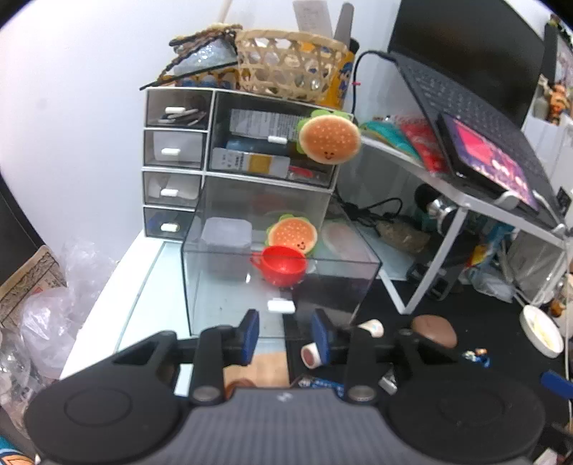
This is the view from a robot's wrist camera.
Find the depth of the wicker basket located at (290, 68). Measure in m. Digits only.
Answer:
0.201
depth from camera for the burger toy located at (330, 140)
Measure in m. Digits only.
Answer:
0.232
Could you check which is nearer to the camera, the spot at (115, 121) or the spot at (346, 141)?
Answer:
spot at (346, 141)
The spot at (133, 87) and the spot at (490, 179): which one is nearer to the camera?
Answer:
spot at (490, 179)
